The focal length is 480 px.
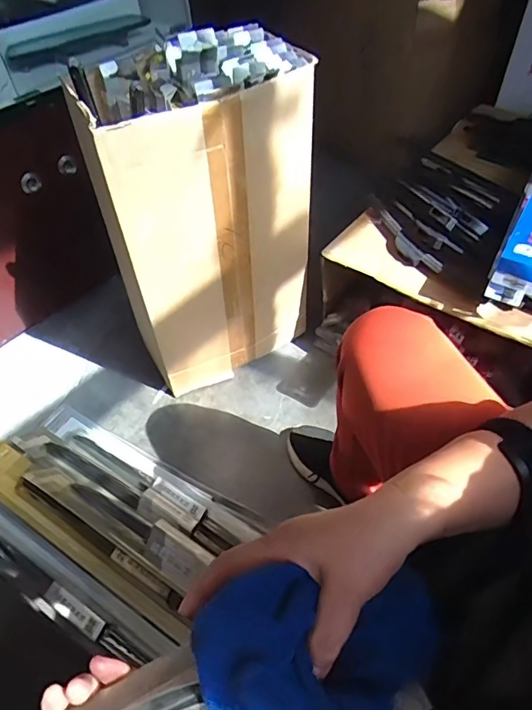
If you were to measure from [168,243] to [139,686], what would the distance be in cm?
58.6

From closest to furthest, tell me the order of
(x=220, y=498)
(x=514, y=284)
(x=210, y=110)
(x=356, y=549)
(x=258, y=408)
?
1. (x=356, y=549)
2. (x=210, y=110)
3. (x=514, y=284)
4. (x=220, y=498)
5. (x=258, y=408)

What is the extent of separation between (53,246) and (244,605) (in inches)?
40.35

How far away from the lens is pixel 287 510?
0.862 meters

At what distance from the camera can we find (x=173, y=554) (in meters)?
0.648

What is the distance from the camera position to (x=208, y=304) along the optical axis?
86.7cm

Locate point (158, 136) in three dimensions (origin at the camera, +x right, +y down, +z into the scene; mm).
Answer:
(-140, -285, 633)

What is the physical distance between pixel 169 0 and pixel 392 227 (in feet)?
2.416

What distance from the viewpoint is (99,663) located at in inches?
11.38

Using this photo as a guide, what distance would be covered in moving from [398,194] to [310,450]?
0.522 meters

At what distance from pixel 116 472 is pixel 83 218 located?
604mm

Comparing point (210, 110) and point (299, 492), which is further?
point (299, 492)

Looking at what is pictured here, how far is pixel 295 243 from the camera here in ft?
3.012

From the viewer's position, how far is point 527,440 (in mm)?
323

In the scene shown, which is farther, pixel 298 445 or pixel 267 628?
pixel 298 445

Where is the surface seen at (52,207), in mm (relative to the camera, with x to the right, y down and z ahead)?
(-465, -320, 1054)

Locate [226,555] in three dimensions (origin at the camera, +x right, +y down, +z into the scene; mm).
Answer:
(-25, 124, 300)

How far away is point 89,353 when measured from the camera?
3.580ft

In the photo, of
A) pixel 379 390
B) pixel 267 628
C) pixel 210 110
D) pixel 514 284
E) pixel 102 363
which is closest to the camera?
pixel 267 628

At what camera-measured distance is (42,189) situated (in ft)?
3.365

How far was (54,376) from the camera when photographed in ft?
3.542

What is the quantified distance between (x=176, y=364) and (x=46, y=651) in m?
0.507

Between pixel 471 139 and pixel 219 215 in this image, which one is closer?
pixel 219 215
